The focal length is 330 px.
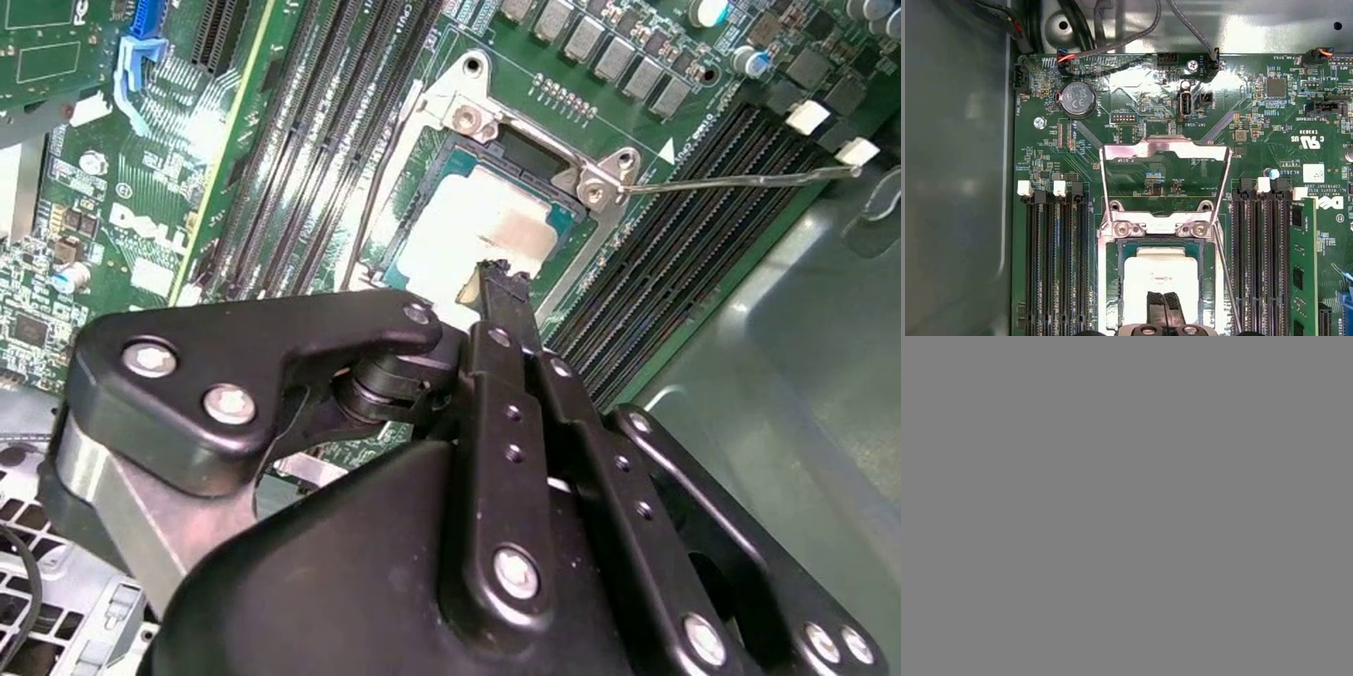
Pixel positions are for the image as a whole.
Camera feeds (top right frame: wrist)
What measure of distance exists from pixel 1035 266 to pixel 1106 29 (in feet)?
0.52

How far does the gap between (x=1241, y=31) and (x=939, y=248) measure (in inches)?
8.37

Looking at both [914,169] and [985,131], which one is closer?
[914,169]

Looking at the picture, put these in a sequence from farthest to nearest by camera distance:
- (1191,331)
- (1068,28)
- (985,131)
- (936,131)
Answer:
(1068,28), (985,131), (936,131), (1191,331)

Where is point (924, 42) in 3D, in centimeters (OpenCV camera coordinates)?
(-7.9, -4.8, 12.9)

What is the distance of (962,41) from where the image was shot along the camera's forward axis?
0.16m

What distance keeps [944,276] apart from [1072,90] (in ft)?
0.39

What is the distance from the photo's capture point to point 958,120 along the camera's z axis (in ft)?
0.50

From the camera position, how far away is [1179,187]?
0.656ft

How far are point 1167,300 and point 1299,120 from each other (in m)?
0.14

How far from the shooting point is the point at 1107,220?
7.73 inches

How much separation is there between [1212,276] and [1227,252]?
0.053 feet

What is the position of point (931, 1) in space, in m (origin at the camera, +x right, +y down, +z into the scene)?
(-0.079, -0.066, 0.134)

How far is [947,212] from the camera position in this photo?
144 millimetres

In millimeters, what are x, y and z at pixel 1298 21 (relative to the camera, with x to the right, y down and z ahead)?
(114, -98, 214)

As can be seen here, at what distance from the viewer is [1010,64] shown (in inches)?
8.01

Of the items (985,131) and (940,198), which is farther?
(985,131)

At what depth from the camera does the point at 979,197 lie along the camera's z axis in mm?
172

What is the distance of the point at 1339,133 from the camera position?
196 mm

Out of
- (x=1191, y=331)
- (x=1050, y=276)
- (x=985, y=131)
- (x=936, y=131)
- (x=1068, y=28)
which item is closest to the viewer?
(x=1191, y=331)

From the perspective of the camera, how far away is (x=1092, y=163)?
0.20 metres

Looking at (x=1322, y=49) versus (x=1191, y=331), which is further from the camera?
(x=1322, y=49)

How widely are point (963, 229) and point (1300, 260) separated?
17.5 cm
